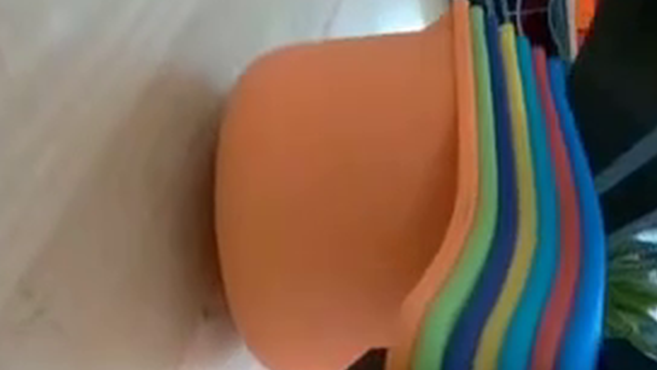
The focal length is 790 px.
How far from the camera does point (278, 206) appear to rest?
0.145m

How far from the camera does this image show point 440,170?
12.9 cm

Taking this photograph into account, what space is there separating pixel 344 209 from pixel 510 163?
3.7 centimetres

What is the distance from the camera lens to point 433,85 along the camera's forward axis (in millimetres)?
135

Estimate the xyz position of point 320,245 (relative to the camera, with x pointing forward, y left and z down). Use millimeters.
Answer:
(141, 1, 11)

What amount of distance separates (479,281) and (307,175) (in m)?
0.056

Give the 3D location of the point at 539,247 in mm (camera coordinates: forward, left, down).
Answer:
(97, -27, 8)

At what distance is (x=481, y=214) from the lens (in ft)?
0.335

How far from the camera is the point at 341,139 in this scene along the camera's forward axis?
140 millimetres

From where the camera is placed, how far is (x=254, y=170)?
0.486ft

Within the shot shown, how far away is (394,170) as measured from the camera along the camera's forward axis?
0.134 meters

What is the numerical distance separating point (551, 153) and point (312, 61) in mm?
57

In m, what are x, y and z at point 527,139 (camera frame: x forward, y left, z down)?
(0.115, -0.030, -0.007)

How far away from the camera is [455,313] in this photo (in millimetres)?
88

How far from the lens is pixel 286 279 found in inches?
5.74
